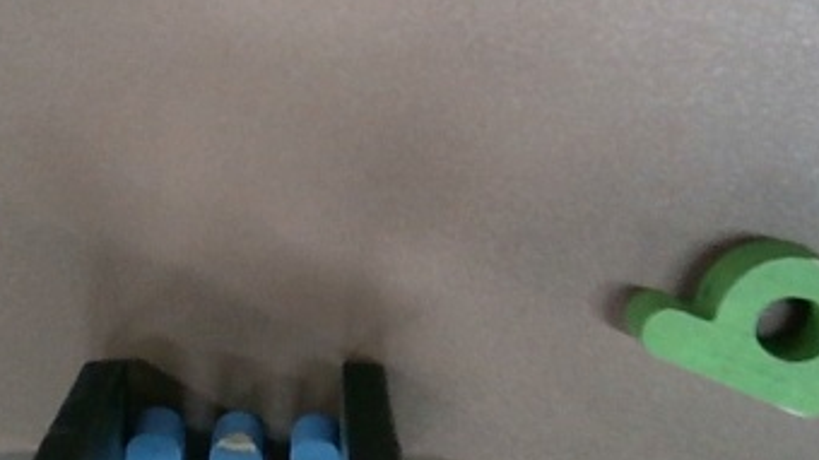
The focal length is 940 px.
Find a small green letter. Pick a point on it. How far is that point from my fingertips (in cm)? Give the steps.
Where the fingertips would meet: pixel (230, 449), depth ≈ 16.4 cm
Small green letter: pixel (793, 369), depth ≈ 14.2 cm
Forward = object depth - fingertip depth = 14.2 - 16.4 = -2.2 cm
Right of the fingertips ≈ 8.7 cm
Down from the fingertips ≈ -2.1 cm
Total distance = √(forward² + right² + down²) = √((-2.2)² + 8.7² + (-2.1)²) = 9.2 cm
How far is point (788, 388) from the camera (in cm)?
14.2
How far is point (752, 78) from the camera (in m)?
0.14
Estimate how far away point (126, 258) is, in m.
0.15
